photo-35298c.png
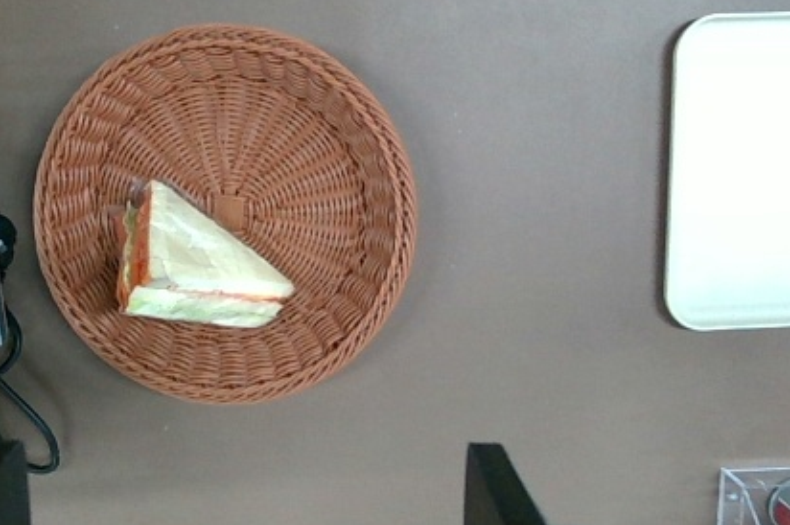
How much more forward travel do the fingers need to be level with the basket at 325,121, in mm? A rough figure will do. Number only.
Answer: 444
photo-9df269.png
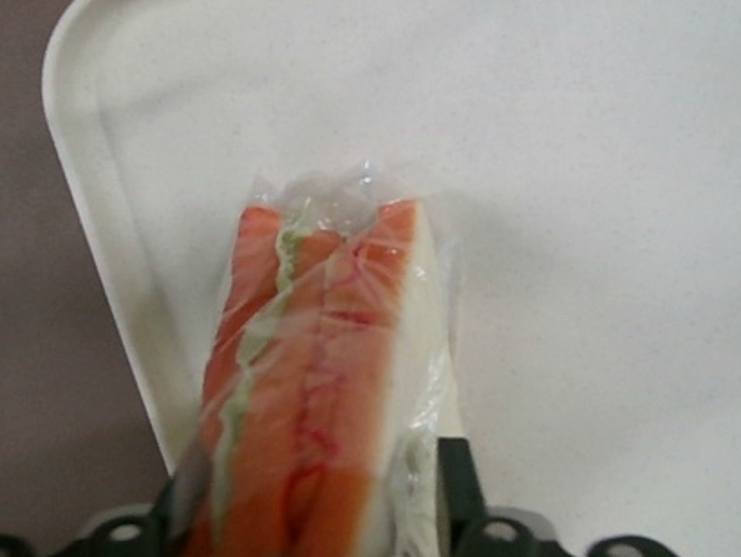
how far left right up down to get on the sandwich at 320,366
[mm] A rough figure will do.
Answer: left 3 and up 27
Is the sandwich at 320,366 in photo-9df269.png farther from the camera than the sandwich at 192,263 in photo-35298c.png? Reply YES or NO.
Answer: NO
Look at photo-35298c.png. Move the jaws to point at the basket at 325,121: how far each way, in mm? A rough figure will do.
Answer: right 28 and up 54
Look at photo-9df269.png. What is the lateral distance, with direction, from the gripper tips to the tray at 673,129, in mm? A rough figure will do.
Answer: right 94
